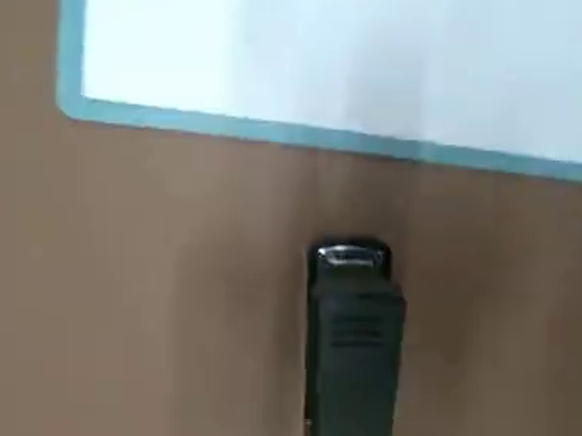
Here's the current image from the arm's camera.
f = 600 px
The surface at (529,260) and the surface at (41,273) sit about 9.1 inches from each other.
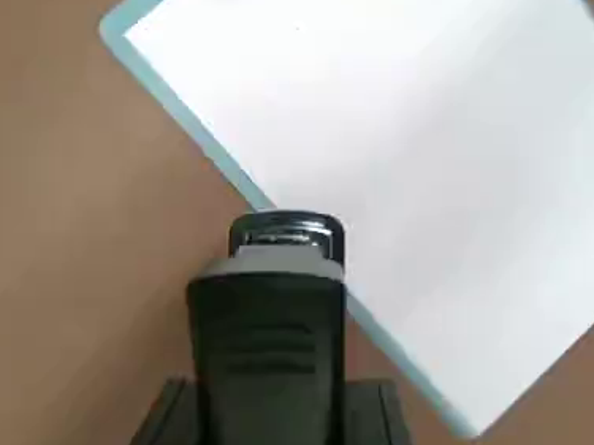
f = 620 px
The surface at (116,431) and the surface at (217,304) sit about 9.8 inches from each other.
